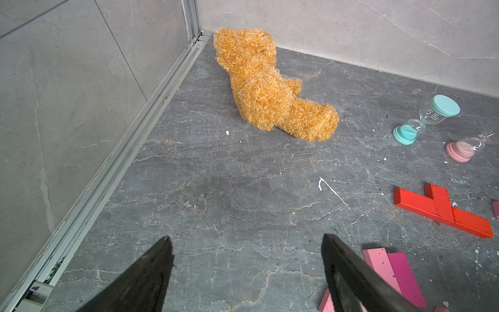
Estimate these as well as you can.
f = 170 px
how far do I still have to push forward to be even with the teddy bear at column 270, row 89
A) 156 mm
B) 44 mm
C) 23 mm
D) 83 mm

A

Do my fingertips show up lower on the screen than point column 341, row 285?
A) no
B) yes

A

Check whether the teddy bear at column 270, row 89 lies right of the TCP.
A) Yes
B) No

A

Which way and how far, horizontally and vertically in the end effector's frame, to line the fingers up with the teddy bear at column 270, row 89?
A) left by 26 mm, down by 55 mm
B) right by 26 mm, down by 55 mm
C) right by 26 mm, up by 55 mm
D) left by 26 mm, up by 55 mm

C

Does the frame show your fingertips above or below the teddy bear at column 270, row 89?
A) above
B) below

B

